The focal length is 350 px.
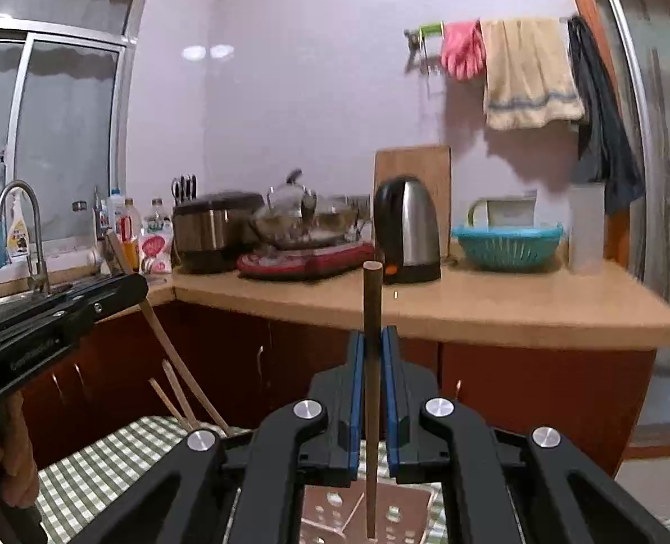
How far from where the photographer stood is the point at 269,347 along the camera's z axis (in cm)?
74.3

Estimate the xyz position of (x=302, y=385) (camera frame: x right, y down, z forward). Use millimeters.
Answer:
(-74, 244, 715)

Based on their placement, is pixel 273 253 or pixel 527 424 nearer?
pixel 527 424

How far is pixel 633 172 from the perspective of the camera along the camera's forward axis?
65.2 cm

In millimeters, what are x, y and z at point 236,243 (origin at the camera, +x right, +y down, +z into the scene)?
(-306, -85, 1037)

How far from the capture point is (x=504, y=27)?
73.2cm

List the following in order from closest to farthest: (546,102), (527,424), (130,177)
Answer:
(527,424)
(546,102)
(130,177)

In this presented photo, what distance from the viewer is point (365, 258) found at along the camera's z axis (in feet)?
3.17

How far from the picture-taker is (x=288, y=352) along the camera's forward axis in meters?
0.71

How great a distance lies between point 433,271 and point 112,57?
69.29 inches

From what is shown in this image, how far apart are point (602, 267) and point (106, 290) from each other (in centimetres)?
98.7

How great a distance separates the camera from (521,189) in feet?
2.97

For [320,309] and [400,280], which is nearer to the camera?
[320,309]

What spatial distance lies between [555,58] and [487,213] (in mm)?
517

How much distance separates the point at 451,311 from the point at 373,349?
1.495ft

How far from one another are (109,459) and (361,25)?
4.812ft

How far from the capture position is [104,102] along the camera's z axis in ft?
4.03

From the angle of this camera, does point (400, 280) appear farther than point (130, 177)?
No

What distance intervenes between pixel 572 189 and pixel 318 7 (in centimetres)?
121.2

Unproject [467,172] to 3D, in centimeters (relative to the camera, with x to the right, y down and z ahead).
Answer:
(40.9, -30.7, 98.2)

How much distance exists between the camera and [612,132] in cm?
63.6

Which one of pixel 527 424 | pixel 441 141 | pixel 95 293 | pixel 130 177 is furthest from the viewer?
pixel 130 177

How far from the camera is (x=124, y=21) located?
113.5 centimetres
